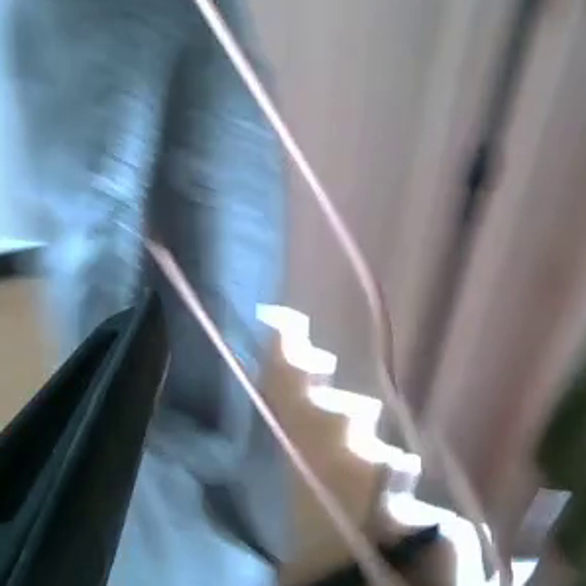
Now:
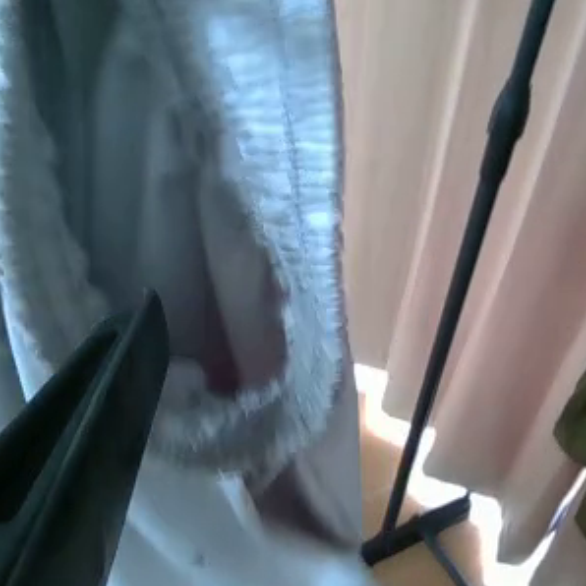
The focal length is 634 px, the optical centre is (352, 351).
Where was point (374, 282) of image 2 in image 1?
[360, 314]
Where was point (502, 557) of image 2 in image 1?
[483, 577]
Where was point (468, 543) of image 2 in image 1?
[451, 564]
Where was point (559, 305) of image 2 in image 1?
[532, 338]
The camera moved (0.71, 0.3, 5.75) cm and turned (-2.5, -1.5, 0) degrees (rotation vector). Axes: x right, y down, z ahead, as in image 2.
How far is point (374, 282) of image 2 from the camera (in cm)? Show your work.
In image 1: (360, 314)
Lens distortion: small
Corrected for the turn = (360, 314) rotated by (2.5, 1.5, 0) degrees = (377, 286)
Shift in y = 286 - 282 = 4 px, too small to triangulate
Estimated depth ≈ 114.1 cm
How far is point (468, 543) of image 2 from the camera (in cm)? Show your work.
In image 1: (451, 564)
Lens distortion: small
Corrected for the turn = (451, 564) rotated by (2.5, 1.5, 0) degrees = (467, 535)
Shift in y = 535 - 543 = -8 px, too small to triangulate
Estimated depth ≈ 110.9 cm
